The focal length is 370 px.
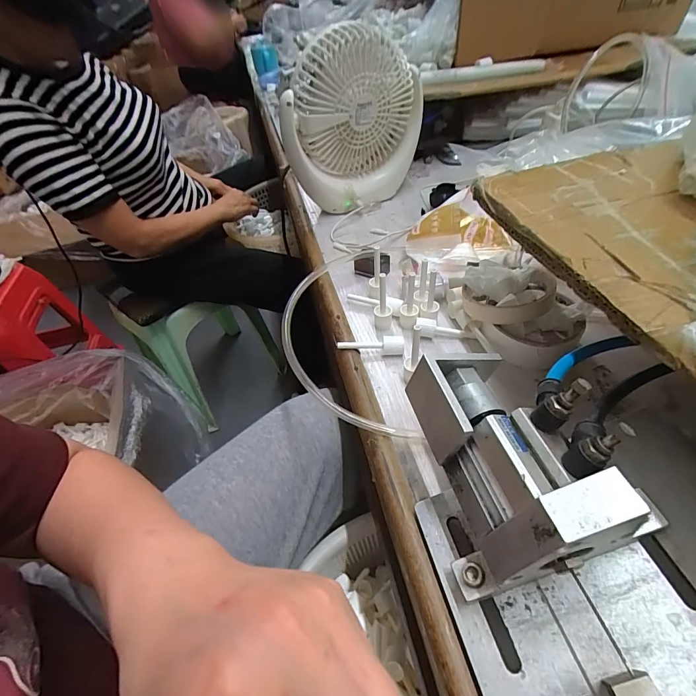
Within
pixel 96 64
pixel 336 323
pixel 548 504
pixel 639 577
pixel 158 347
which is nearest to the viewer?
pixel 548 504

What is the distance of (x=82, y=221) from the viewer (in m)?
0.665

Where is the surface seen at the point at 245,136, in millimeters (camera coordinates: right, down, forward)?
(-581, -1198, 2121)

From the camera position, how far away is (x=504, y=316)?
0.336 m

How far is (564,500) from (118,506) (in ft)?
0.773

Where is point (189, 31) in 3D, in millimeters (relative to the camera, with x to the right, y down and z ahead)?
(-775, -1551, 1835)

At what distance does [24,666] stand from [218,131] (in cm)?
175.3

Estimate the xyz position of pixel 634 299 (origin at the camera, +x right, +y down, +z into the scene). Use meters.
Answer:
(0.154, -0.026, 0.202)

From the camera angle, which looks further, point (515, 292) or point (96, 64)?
point (96, 64)

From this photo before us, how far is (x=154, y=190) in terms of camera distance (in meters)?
0.736

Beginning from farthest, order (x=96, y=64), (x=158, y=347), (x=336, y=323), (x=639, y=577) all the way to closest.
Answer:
(x=158, y=347) → (x=96, y=64) → (x=336, y=323) → (x=639, y=577)

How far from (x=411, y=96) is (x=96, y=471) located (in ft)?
1.855

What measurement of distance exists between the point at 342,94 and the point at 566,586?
535 mm

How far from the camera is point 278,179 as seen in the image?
1.024 metres

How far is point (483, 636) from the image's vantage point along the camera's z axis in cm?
20.0

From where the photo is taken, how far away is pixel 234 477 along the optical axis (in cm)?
36.8

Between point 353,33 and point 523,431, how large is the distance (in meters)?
0.474

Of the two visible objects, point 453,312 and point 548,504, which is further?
point 453,312

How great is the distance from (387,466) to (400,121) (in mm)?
496

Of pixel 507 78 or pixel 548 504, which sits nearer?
pixel 548 504

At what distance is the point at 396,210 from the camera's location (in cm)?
57.6

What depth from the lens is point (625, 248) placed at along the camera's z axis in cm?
23.3

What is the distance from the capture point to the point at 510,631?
0.197 m
